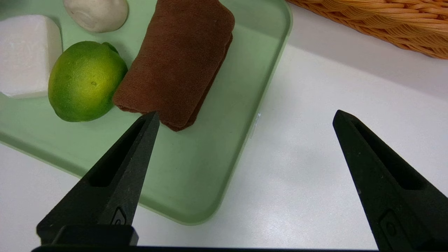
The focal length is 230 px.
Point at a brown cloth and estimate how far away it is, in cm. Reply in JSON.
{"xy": [165, 85], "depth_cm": 20.3}
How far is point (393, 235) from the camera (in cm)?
7.0
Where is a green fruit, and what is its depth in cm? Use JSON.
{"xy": [89, 70], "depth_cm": 20.3}
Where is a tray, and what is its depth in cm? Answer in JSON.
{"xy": [196, 152], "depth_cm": 25.3}
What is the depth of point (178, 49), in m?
0.206
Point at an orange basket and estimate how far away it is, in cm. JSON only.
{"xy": [406, 22], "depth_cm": 17.1}
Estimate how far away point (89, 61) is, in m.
0.204
